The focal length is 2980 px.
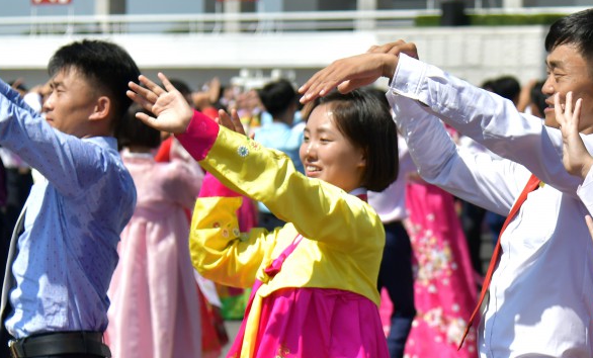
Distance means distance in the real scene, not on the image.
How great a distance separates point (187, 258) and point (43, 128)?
5761 millimetres

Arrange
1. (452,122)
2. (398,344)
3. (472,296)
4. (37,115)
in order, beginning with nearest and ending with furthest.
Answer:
(452,122) → (37,115) → (398,344) → (472,296)

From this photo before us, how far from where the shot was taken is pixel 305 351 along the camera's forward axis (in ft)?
25.6

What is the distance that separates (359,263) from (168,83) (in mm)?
1373

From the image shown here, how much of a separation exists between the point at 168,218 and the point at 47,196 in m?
5.21

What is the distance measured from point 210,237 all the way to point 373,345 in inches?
30.0

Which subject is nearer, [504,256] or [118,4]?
[504,256]

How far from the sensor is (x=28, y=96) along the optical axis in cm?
2188

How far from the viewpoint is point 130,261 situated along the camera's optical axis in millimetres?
13079

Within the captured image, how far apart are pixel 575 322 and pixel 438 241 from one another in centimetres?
1172

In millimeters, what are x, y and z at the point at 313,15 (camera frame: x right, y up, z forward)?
(352, 3447, 62874)

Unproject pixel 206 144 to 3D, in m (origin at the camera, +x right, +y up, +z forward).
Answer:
(-0.20, 0.08, 6.67)

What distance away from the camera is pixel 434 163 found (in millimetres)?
7867

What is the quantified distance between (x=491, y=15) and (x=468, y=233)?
99.0ft

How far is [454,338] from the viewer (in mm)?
18437

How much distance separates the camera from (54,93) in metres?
8.58

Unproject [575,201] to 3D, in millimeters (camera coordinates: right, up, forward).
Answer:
(672, -55, 7179)

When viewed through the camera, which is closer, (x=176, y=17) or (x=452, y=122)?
(x=452, y=122)

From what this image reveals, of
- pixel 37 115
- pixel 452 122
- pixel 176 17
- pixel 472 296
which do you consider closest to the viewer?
pixel 452 122

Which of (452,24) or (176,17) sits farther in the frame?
(176,17)

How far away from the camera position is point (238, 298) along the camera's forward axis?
73.7ft

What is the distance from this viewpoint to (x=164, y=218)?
44.1 feet

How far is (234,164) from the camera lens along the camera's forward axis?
6731 millimetres
